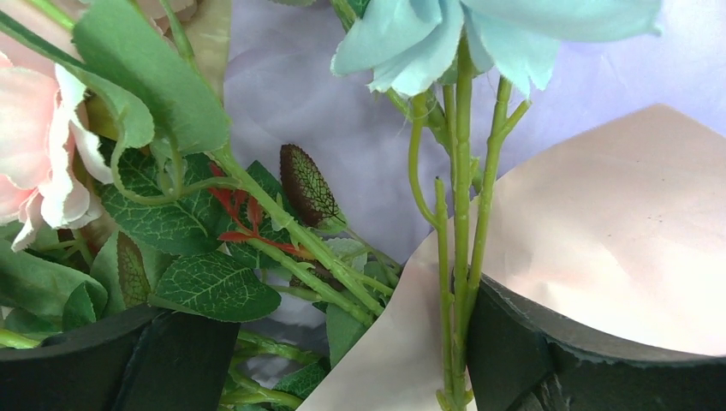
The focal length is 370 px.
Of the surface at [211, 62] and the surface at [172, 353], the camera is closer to the surface at [172, 353].
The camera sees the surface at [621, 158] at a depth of 12.7 cm.
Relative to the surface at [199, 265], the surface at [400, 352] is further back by 2.1 cm.
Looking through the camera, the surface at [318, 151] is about 14.3 cm away.
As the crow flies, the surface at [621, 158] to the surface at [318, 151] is 10.9 cm.
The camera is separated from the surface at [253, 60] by 13.6 cm.
